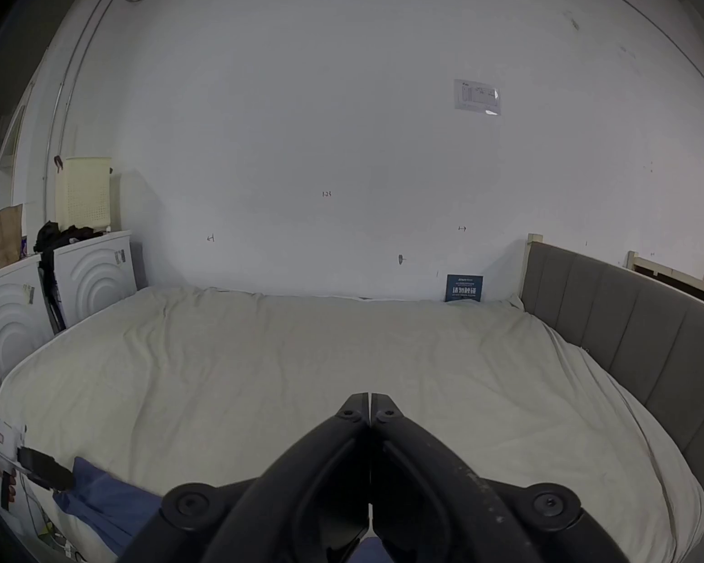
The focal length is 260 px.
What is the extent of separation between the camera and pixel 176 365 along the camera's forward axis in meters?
0.58

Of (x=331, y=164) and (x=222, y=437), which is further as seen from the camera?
(x=331, y=164)

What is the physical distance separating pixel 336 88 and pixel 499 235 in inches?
39.90

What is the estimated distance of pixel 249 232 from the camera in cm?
120.1

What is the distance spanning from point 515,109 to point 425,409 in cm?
130.4

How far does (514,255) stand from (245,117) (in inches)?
58.22

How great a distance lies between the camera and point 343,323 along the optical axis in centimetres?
88.0

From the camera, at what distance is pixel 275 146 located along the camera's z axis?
1.07 m

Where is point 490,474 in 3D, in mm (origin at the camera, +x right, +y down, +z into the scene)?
(219, 317, 300)

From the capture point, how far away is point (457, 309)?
991 mm

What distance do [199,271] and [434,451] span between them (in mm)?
1523

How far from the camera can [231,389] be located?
0.52m

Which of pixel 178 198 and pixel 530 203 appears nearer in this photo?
pixel 530 203

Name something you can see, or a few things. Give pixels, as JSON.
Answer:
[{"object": "shirt", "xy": [100, 499]}, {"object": "grey headboard", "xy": [645, 335]}]

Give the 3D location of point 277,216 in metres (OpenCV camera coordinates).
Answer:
(-0.352, -0.305, 1.161)

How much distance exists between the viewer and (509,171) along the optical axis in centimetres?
95.8

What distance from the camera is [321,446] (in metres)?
0.07
